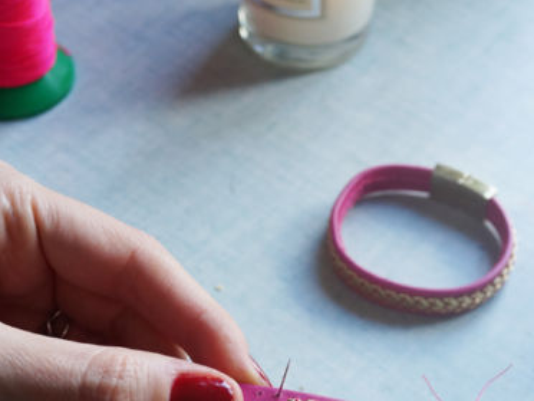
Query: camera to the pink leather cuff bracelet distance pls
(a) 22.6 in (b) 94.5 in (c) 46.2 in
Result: (a) 22.6 in
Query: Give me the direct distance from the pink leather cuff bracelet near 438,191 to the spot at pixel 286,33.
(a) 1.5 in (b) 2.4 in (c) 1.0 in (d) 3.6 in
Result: (d) 3.6 in
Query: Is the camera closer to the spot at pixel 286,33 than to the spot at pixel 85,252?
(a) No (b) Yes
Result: (a) No
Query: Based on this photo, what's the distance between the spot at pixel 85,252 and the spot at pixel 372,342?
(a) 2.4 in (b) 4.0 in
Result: (b) 4.0 in
